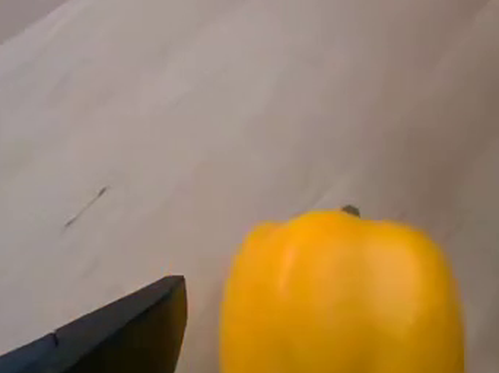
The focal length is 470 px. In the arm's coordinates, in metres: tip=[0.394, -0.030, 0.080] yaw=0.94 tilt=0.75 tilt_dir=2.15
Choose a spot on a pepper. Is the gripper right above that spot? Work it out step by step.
Pepper: at (342, 338)
Going straight down, the gripper lands at: (304, 315)
Offset right in the image: about 0.011 m
Offset up in the image: about -0.006 m
Image right, in the arm's axes = (cos(yaw), sin(yaw)) = (cos(0.94), sin(0.94)) = (0.590, 0.808)
Image up, in the arm's axes = (-sin(yaw), cos(yaw)) = (-0.808, 0.590)
Move = offset right * image right + offset up * image up = 0.011 * (0.590, 0.808) + (-0.006) * (-0.808, 0.590) = (0.011, 0.005) m
Goal = tip + move = (0.394, -0.030) + (0.011, 0.005) = (0.405, -0.025) m
Length of the move = sqrt(0.011^2 + 0.005^2) = 0.012 m
Lined up (within 0.02 m)? 0.012 < 0.02, so yes
